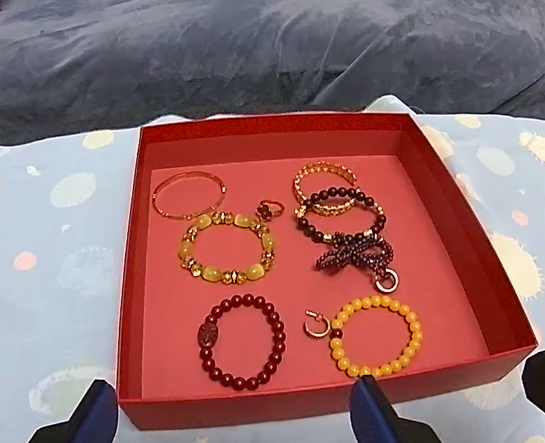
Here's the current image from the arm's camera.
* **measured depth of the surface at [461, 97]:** 90.8 centimeters.
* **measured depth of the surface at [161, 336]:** 26.0 centimeters.
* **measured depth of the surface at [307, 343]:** 26.4 centimeters.
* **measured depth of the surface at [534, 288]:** 30.2 centimeters.
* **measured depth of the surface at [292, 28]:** 80.6 centimeters.
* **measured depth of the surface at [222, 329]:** 26.7 centimeters.
